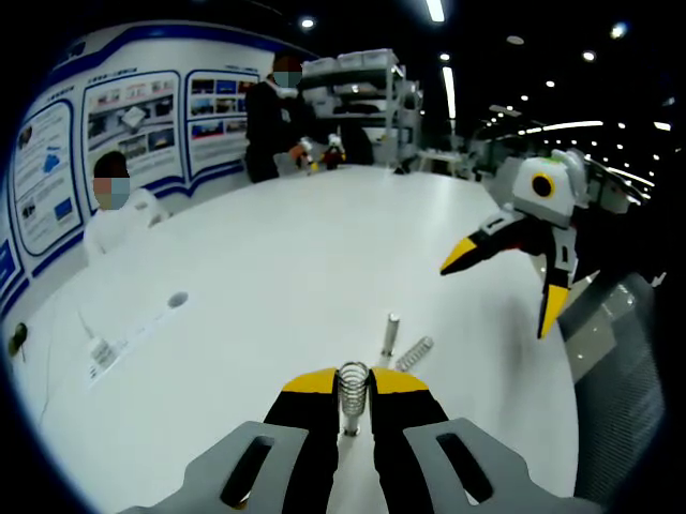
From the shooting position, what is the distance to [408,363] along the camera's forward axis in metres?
0.221

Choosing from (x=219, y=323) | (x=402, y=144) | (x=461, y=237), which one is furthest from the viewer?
(x=402, y=144)

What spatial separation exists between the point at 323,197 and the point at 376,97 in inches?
124.09

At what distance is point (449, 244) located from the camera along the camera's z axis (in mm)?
482

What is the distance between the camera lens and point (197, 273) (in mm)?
364

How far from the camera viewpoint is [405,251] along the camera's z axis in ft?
1.472

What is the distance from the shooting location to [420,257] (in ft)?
1.399

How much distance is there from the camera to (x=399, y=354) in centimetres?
23.7

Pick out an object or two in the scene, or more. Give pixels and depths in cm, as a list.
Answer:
- spring [353, 391]: 10.5 cm

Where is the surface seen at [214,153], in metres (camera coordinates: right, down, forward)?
(-1.290, -1.056, 1.742)

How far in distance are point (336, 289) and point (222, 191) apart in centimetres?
222.3

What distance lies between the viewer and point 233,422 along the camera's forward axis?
0.155m

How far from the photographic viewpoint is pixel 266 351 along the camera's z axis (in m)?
0.235

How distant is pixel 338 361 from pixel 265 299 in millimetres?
150

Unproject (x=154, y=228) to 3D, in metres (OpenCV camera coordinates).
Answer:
(-0.696, -0.123, 0.592)

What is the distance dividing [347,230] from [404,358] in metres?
0.362

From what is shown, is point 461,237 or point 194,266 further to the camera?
point 461,237

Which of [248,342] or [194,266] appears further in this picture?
[194,266]
